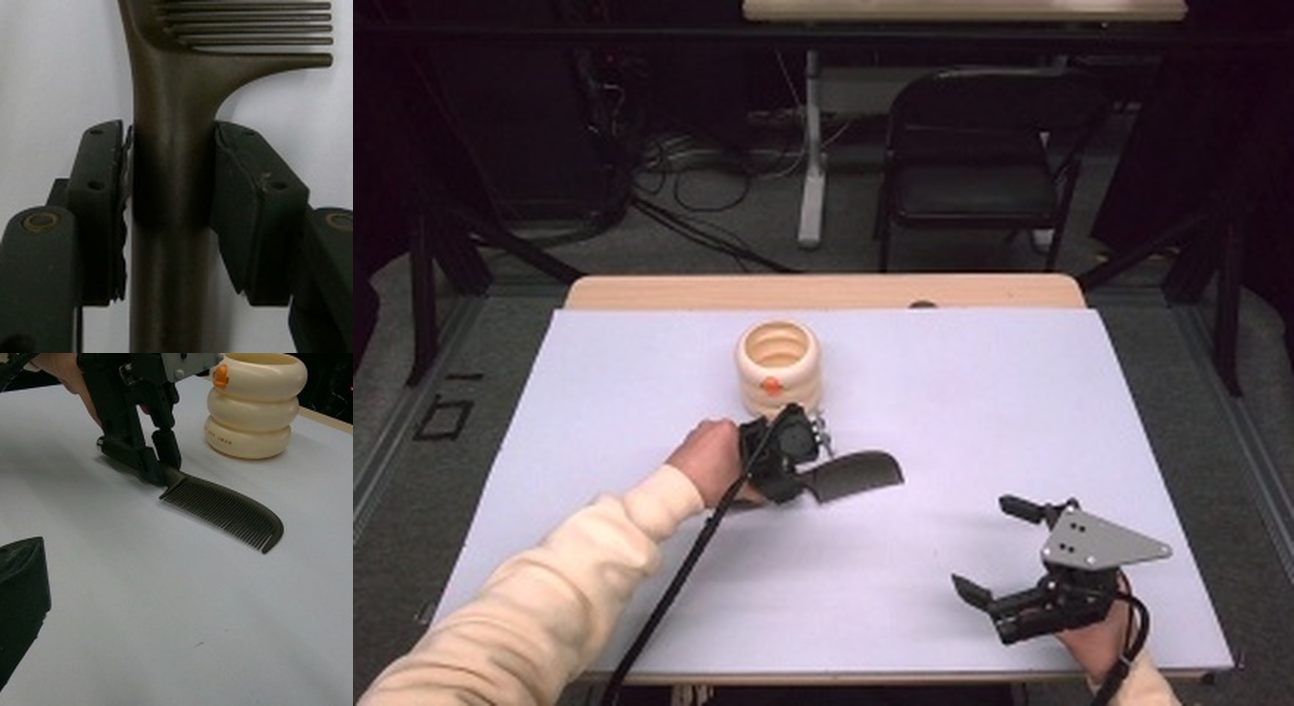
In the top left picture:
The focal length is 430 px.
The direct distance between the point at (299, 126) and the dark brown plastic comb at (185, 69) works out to 3.6 centimeters.
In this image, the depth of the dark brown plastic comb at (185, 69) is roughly 8.7 centimeters.
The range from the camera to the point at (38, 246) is 6.2 centimeters.
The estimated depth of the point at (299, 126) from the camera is 10.7 centimeters.
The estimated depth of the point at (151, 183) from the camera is 9.2 centimeters.
